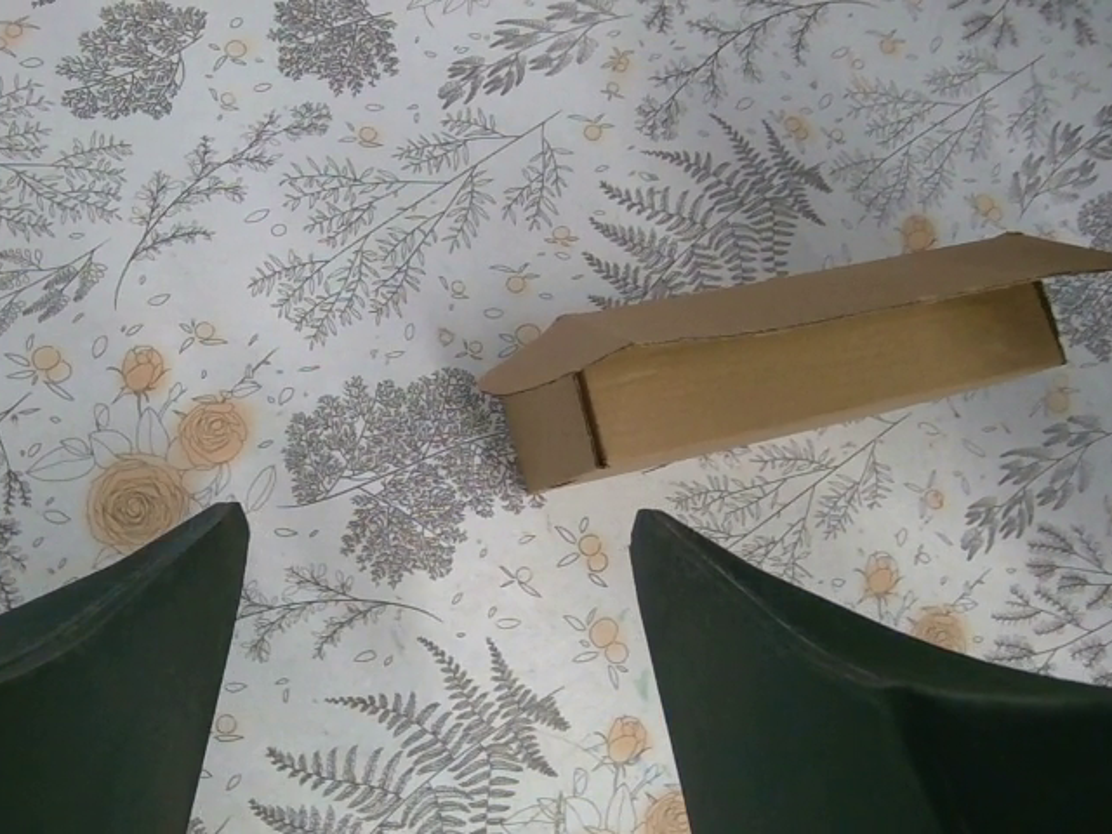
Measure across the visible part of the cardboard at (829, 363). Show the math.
True span ~ 5.1 cm
Edges: (810, 273), (842, 421)
Apparent span = sqrt((842 - 810)**2 + (421 - 273)**2) = 151 px
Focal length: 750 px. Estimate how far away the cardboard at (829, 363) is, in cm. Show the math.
Depth = focal length * true span / apparent span = 750 * 5.1 / 151 = 25.3 cm
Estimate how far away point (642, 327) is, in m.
0.222
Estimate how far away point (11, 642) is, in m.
0.080
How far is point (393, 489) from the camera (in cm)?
31.4
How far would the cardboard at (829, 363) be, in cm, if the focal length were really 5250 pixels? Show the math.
Depth = focal length * true span / apparent span = 5250 * 5.1 / 151 = 177.3 cm
